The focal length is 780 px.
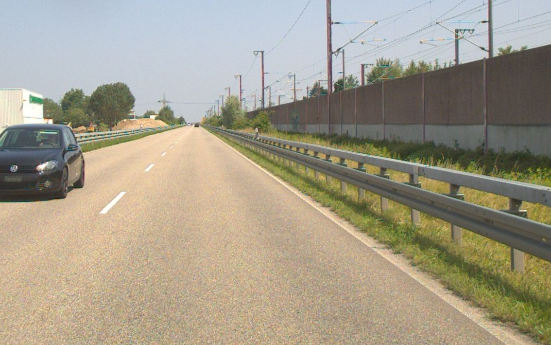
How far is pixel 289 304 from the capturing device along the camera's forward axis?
6.84m

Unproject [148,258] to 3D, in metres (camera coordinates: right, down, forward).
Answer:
(-1.45, 0.94, 8.95)

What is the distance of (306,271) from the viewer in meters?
8.40

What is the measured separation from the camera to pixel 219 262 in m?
8.79

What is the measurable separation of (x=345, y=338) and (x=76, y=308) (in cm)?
221

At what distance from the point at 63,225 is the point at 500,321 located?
279 inches

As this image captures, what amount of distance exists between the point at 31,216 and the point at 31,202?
2.30 meters

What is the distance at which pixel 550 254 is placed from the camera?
282 inches

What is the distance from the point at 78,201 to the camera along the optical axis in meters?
15.0

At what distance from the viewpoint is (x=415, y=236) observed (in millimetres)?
10186

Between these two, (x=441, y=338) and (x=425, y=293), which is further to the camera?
(x=425, y=293)

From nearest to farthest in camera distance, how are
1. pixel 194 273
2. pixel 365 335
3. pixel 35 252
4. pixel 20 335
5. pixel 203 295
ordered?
pixel 20 335, pixel 365 335, pixel 203 295, pixel 194 273, pixel 35 252

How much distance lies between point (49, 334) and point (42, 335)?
0.05 meters

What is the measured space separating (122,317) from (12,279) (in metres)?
1.89

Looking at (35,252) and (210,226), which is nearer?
(35,252)

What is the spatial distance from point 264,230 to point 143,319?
5.28m

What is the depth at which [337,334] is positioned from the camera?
5.95 meters

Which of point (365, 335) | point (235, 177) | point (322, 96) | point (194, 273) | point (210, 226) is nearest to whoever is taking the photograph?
point (365, 335)

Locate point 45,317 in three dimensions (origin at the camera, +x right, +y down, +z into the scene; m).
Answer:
(-1.81, 1.09, 6.12)

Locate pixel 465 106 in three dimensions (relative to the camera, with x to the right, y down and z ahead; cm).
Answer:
(718, -242, 3044)

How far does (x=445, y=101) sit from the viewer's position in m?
32.7

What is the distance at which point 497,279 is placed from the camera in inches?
302

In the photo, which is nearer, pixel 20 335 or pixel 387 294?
pixel 20 335
